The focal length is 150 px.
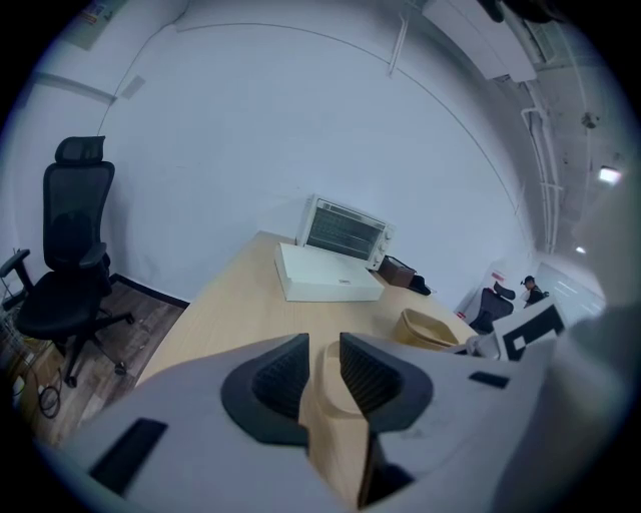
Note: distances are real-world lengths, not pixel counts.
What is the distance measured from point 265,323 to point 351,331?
186 mm

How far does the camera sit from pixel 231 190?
2.389ft

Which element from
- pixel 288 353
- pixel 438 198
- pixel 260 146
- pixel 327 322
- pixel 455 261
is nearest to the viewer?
pixel 288 353

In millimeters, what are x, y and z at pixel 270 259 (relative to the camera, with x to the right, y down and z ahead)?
(-187, 6, 531)

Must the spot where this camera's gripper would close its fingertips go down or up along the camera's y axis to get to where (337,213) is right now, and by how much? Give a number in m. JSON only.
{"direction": "up", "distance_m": 0.234}

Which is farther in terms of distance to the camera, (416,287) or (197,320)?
(416,287)

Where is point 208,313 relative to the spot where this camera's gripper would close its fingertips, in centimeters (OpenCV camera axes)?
(-21.6, 4.9, 11.9)

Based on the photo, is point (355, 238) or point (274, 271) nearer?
point (274, 271)

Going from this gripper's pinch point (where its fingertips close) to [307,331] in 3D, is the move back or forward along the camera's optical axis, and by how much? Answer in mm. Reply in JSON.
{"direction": "forward", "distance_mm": 173}

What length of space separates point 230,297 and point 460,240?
5.769 ft

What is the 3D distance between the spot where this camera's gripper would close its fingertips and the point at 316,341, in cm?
18.9

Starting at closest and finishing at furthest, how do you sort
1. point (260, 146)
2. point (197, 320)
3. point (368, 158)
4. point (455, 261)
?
point (197, 320), point (260, 146), point (368, 158), point (455, 261)

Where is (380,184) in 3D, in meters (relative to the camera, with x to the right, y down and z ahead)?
(0.356, -0.449, 0.847)

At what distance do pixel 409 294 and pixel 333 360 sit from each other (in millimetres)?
580

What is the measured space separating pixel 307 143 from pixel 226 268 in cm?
74.8

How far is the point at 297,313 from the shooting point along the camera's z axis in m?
0.32

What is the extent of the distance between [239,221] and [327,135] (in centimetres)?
69.4

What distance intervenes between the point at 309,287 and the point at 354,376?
0.28 metres

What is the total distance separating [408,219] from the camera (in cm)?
96.3

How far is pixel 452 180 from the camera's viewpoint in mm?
908

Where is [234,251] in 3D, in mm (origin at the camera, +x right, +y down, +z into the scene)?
(-540, -33, 854)

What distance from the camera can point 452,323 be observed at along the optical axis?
49.1cm

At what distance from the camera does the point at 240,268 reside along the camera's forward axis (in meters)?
0.41

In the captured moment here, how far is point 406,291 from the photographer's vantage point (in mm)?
683

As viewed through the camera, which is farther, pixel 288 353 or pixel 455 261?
pixel 455 261

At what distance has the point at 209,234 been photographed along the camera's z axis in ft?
2.59

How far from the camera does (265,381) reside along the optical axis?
0.198 ft
